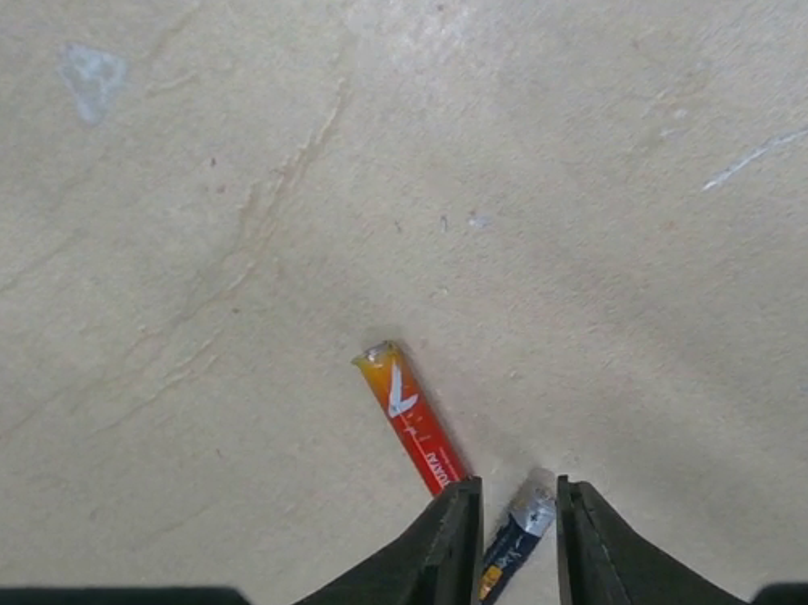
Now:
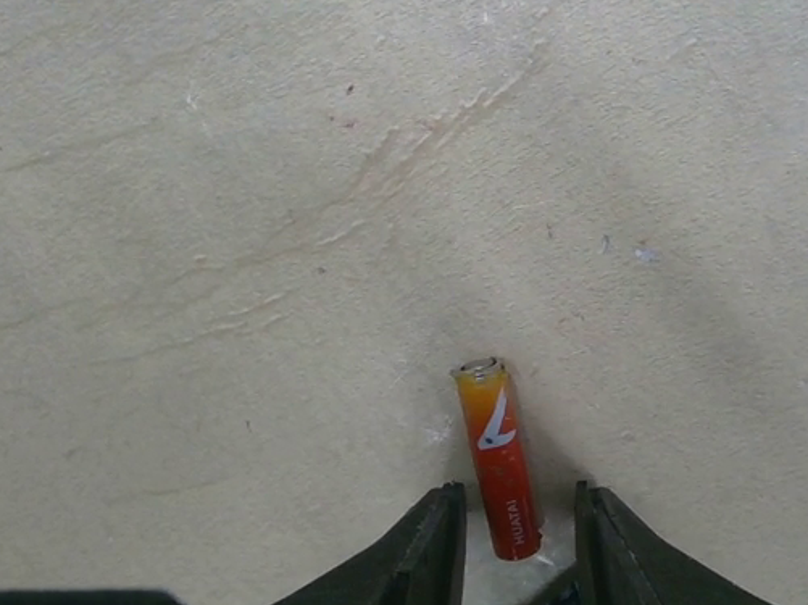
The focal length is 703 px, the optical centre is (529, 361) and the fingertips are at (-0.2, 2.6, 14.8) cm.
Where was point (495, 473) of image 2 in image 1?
[410, 433]
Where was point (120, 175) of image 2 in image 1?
[66, 281]
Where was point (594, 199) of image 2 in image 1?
[423, 190]
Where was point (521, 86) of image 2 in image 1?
[339, 119]
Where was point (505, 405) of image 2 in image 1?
[401, 376]
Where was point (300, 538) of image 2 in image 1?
[287, 535]
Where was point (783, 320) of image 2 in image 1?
[606, 242]
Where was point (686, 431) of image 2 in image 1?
[561, 358]
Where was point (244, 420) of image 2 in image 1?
[214, 449]
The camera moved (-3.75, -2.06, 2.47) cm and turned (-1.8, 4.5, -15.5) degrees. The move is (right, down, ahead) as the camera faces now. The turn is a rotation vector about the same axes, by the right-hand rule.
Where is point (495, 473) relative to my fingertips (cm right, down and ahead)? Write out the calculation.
Match in image 1: (410, 433)
Lens distortion: small
Corrected for the turn = (410, 433) rotated by (1.8, -4.5, 15.5) degrees = (341, 370)
Parallax in x = 341 - 495 = -154 px
Pixels from centre = 341 - 529 = -188 px
Depth = (focal length * move right - pixels from centre * move ahead) / parallax = (703 * (-3.75) - (-188) * 2.47) / (-154) = (-2636.25 - (-464.36)) / (-154) = -2171.89 / (-154) = 14.1 cm
Right of the camera = (x - centre x) * depth / focal length = (495 - 529) * 14.1 / 703 = -0.7 cm
Down from the camera = (y - centre y) * depth / focal length = (473 - 361) * 14.1 / 703 = 2.2 cm
Offset = (right, down, depth) - fingertips = (-0.7, 2.2, 14.1) - (-0.2, 2.6, 14.8) = (-0.5, -0.4, -0.7) cm
Would closing now pinch that exact spot? yes
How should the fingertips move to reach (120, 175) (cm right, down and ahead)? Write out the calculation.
Match in image 1: (66, 281)
Lens distortion: small
Corrected for the turn = (66, 281) rotated by (1.8, -4.5, 15.5) degrees = (24, 117)
Parallax in x = 24 - 120 = -96 px
Pixels from centre = 24 - 529 = -505 px
Depth = (focal length * move right - pixels from centre * move ahead) / parallax = (703 * (-3.75) - (-505) * 2.47) / (-96) = (-2636.25 - (-1247.35)) / (-96) = -1388.9 / (-96) = 14.5 cm
Right of the camera = (x - centre x) * depth / focal length = (120 - 529) * 14.5 / 703 = -8.4 cm
Down from the camera = (y - centre y) * depth / focal length = (175 - 361) * 14.5 / 703 = -3.8 cm
Offset = (right, down, depth) - fingertips = (-8.4, -3.8, 14.5) - (-0.2, 2.6, 14.8) = (-8.2, -6.4, -0.3) cm
Would closing now pinch that exact spot? no
